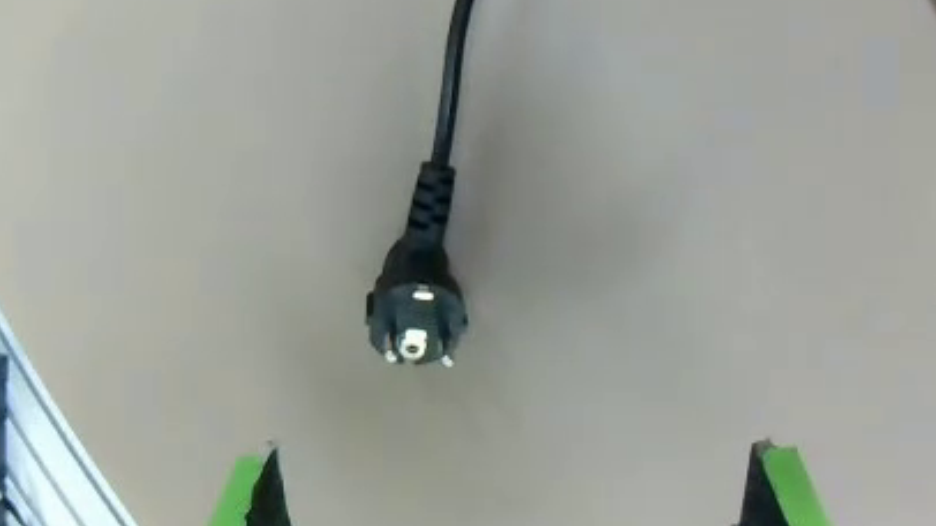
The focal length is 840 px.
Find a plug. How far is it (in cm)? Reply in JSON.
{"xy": [413, 303], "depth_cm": 28.3}
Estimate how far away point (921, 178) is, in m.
0.311
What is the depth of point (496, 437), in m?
0.326
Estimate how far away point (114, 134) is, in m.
0.310
